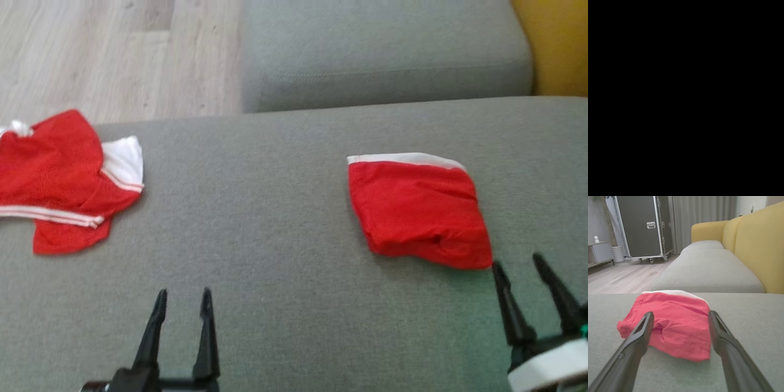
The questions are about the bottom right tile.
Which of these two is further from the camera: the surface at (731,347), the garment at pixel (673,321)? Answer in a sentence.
That's the garment at pixel (673,321).
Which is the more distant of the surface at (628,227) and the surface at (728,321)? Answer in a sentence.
The surface at (628,227) is more distant.
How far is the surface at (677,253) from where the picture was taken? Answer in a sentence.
The camera is 3.74 m from the surface at (677,253).
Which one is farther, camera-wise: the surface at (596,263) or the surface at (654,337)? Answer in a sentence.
That would be the surface at (596,263).
